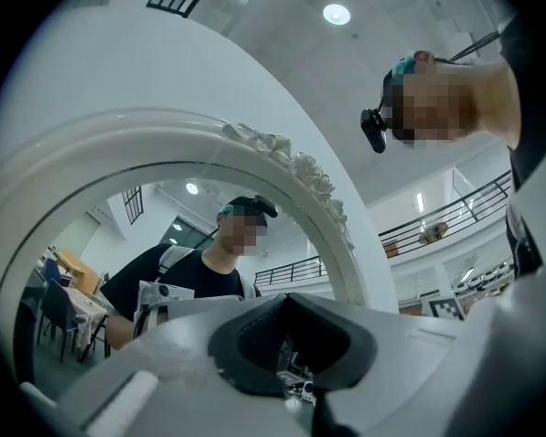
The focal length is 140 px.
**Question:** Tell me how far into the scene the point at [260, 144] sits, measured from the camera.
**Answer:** 16.9cm

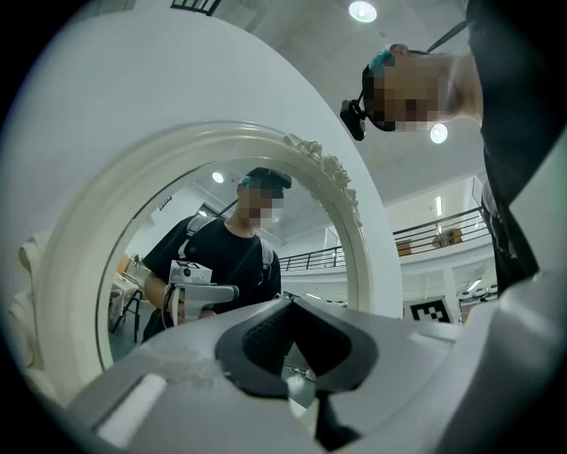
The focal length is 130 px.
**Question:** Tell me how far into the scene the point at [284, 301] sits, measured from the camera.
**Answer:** 10.0cm

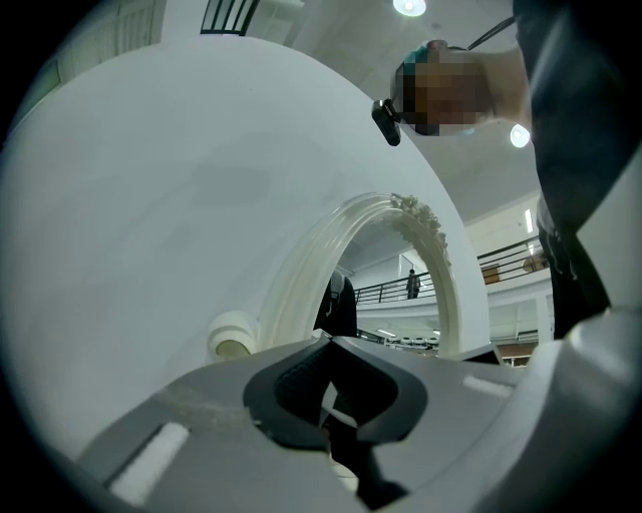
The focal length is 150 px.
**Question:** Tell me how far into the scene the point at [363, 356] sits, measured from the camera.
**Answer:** 7.4cm

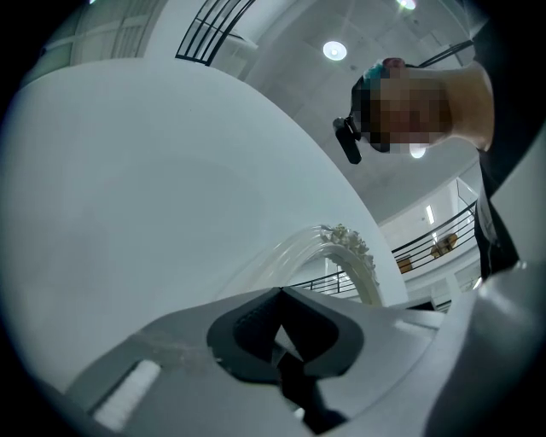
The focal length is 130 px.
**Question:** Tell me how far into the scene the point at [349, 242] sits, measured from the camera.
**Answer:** 30.9cm

